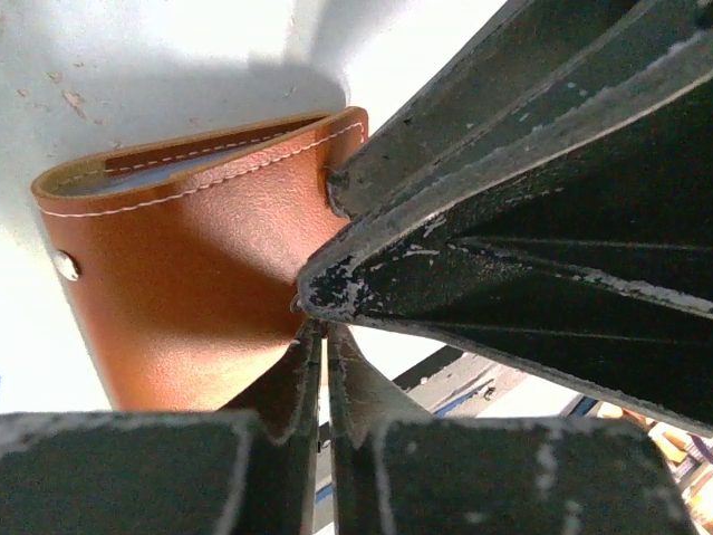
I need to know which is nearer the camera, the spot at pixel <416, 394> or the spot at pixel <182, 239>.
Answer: the spot at pixel <182, 239>
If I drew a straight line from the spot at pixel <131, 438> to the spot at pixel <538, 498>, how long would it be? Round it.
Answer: It's about 1 inch.
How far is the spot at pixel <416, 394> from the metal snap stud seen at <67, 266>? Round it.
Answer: Roughly 9 inches in a straight line.
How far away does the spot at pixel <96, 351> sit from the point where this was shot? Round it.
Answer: Approximately 4 inches.
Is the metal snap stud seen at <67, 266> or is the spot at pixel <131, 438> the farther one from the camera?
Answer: The metal snap stud seen at <67, 266> is the farther one.
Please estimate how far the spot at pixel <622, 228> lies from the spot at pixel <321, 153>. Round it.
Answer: Close to 3 inches.
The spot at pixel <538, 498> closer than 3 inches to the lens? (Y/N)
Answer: Y
